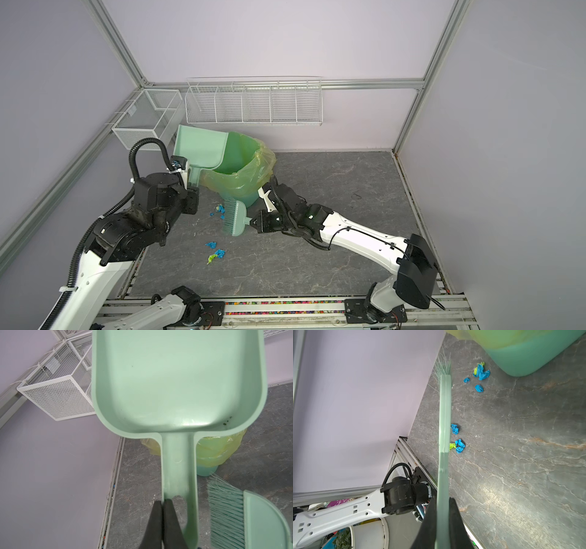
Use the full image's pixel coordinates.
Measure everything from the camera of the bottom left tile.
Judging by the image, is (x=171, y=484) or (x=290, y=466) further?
(x=290, y=466)

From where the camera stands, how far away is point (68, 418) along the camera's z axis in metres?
0.368

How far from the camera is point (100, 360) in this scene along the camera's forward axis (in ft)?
0.383

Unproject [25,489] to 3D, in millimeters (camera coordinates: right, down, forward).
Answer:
(-285, 112, 332)

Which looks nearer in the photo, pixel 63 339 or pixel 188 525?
pixel 188 525

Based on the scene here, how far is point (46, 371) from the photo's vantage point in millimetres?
371

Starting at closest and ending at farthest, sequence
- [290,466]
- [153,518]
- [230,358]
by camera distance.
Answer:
[153,518] → [230,358] → [290,466]

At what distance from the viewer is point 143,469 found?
528 millimetres

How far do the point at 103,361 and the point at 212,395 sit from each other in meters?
0.110

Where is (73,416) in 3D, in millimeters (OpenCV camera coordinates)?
(-194, -60, 359)

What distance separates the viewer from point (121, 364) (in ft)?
0.424

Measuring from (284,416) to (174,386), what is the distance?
0.578 m

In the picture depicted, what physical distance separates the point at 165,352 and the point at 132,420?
2.83 inches

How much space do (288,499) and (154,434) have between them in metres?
0.474

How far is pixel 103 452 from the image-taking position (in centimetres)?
59.4

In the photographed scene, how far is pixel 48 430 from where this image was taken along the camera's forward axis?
1.296ft

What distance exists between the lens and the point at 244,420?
3.40 inches

